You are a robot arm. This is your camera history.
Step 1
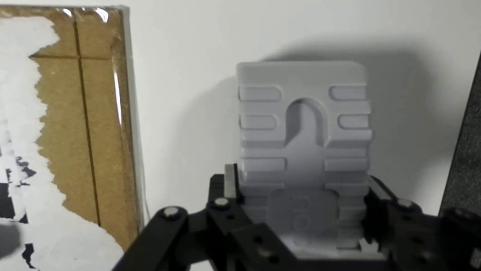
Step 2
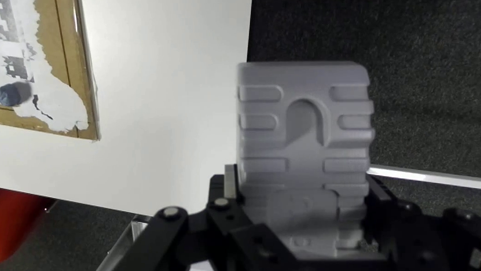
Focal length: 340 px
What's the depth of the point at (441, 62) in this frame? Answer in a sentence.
The distance from the camera to the point at (441, 62) is 1007 millimetres.
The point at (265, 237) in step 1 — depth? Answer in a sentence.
The distance between the lens and the point at (265, 237) in step 1 is 98 millimetres.
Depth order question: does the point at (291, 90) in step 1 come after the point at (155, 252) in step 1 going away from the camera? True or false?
True
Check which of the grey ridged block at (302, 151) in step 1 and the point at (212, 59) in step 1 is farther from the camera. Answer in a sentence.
From the camera's viewpoint, the farther of the grey ridged block at (302, 151) in step 1 and the point at (212, 59) in step 1 is the point at (212, 59) in step 1.
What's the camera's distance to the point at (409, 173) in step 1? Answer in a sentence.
From the lens, the point at (409, 173) in step 1 is about 197 millimetres away.
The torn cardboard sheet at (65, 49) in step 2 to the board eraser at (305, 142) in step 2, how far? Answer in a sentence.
The estimated distance from the board eraser at (305, 142) in step 2 to the torn cardboard sheet at (65, 49) in step 2 is 358 millimetres.
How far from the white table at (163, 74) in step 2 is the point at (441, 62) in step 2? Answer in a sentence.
The white table at (163, 74) in step 2 lies at a distance from the point at (441, 62) in step 2 of about 941 millimetres.
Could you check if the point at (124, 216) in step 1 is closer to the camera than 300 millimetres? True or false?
True
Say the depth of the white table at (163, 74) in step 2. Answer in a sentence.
The white table at (163, 74) in step 2 has a depth from the camera of 381 millimetres.
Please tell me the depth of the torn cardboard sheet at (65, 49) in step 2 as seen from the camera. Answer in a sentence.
Judging by eye, the torn cardboard sheet at (65, 49) in step 2 is 389 millimetres from the camera.
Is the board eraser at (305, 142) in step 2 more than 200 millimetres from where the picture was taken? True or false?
False
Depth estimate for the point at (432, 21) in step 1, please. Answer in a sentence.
Measured from the camera, the point at (432, 21) in step 1 is 172 millimetres away.
